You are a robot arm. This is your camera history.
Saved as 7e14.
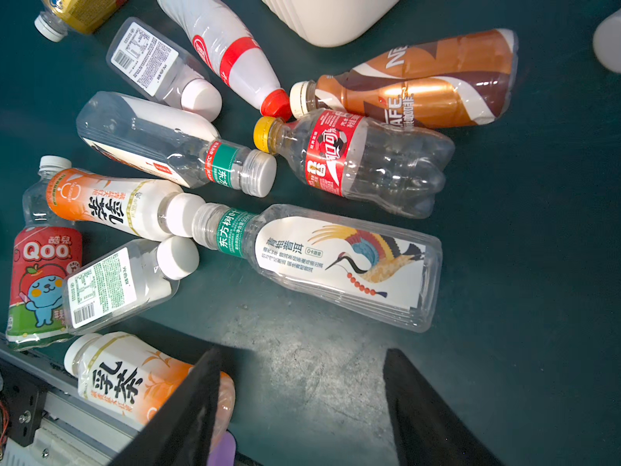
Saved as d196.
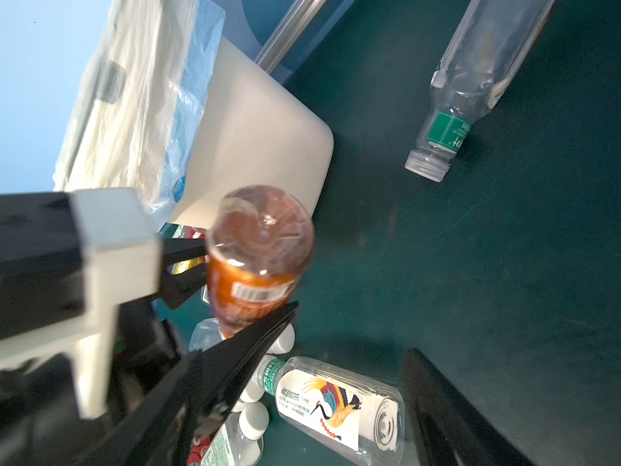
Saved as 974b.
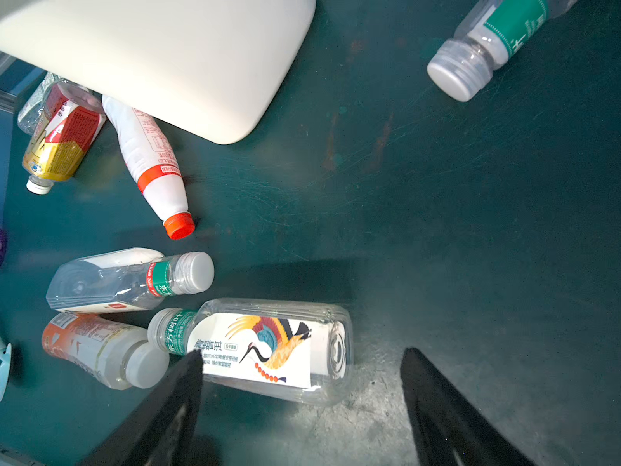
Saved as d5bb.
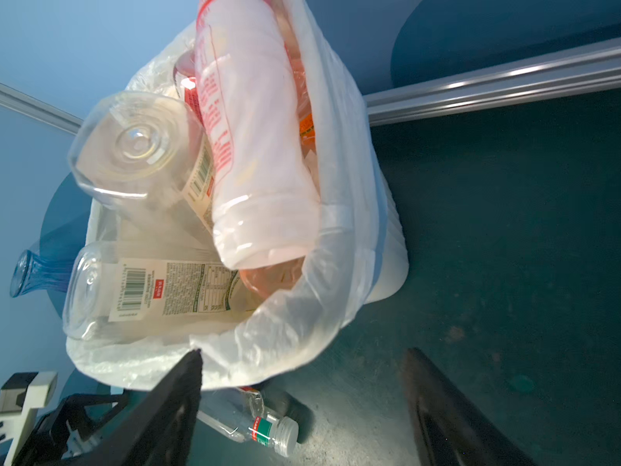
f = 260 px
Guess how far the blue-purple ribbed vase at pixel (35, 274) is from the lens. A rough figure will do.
583 millimeters
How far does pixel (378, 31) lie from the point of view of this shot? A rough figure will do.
290 millimeters
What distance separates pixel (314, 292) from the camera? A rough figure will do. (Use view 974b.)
245 millimeters
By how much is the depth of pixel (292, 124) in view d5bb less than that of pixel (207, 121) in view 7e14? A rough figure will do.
123 millimeters
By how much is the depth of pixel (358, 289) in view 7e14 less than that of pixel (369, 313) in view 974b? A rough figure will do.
53 millimeters
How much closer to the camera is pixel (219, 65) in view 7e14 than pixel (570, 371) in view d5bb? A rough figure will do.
38 millimeters
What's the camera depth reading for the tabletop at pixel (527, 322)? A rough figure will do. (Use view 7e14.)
205 millimeters
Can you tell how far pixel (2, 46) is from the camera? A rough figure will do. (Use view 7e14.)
429 millimeters
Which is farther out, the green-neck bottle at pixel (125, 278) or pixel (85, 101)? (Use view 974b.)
pixel (85, 101)
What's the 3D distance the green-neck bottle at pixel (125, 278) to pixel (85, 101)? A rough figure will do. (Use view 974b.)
308 millimeters
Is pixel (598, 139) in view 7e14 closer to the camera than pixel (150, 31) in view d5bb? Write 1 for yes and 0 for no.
1
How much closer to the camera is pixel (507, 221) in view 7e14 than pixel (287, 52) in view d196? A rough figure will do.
243 millimeters
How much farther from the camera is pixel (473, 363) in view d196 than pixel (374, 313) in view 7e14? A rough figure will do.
67 millimeters
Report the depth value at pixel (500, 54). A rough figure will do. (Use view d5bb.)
297 millimeters
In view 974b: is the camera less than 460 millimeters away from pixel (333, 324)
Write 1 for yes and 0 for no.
1
